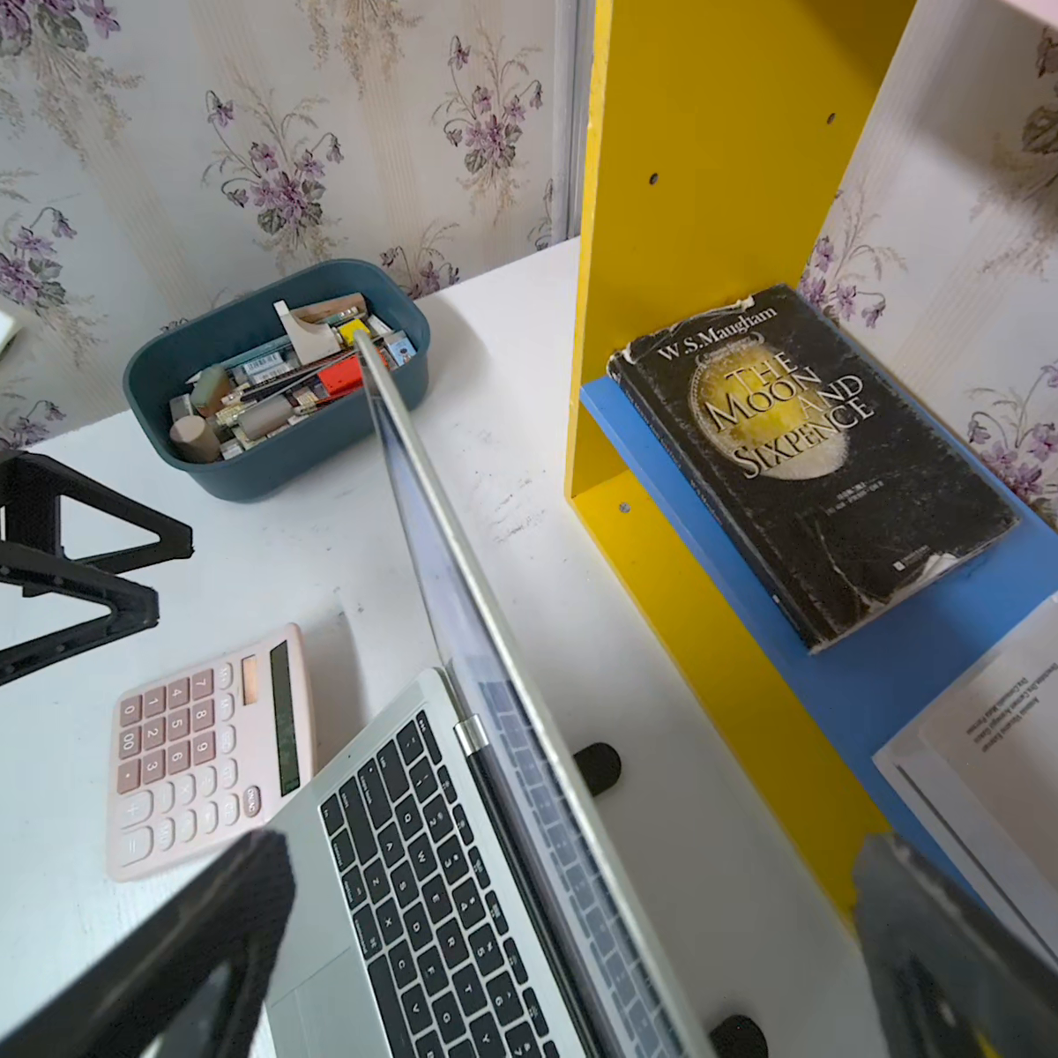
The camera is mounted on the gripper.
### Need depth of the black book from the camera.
Estimated at 35.1 centimeters.

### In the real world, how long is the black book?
21.8 centimeters end to end.

